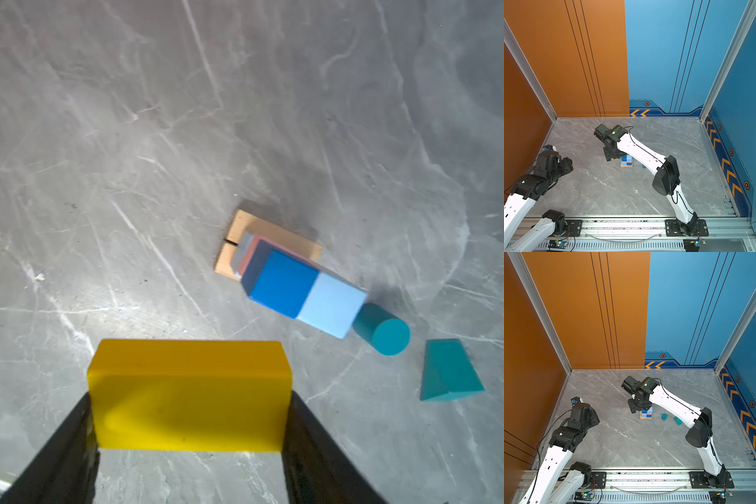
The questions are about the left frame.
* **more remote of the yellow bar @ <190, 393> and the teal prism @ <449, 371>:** The teal prism.
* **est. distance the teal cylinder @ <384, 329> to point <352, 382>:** 7.1 centimeters.
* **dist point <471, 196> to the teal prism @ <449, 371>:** 14.1 centimeters.
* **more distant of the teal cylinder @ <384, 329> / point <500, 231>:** Point <500, 231>.
